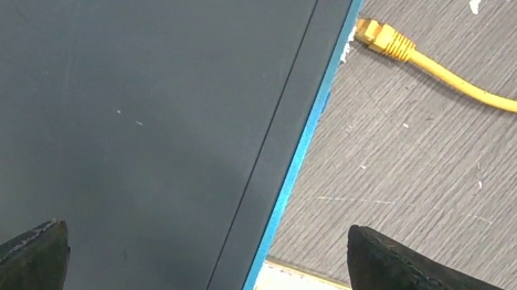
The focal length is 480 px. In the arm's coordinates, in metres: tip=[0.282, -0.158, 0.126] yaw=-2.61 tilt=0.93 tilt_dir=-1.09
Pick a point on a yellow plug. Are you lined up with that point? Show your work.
Yellow plug: pixel (375, 34)
Going straight down, the gripper lands at: (198, 223)
Offset right in the picture ≈ 0.097 m
Offset up in the picture ≈ 0.101 m
Picture right, in the arm's axes = (cos(yaw), sin(yaw)) = (cos(-2.61), sin(-2.61)) = (-0.862, -0.507)
Picture up, in the arm's axes = (-sin(yaw), cos(yaw)) = (0.507, -0.862)
Move = offset right × picture right + offset up × picture up = 0.097 × (-0.862, -0.507) + 0.101 × (0.507, -0.862) = (-0.032, -0.136) m
Target = tip + move = (0.282, -0.158) + (-0.032, -0.136) = (0.250, -0.294) m
Length of the move = √((-0.032)² + (-0.136)²) = 0.140 m
Lined up (within 0.02 m)? 0.140 ≥ 0.02, so no
